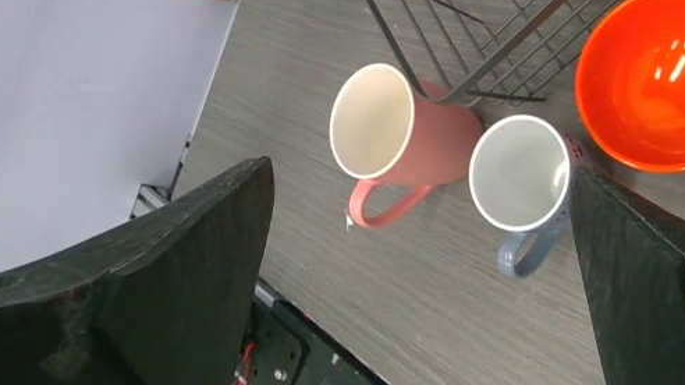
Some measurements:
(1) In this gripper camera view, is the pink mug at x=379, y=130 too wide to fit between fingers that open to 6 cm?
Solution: yes
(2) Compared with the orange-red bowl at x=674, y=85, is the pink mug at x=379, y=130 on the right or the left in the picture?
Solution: left
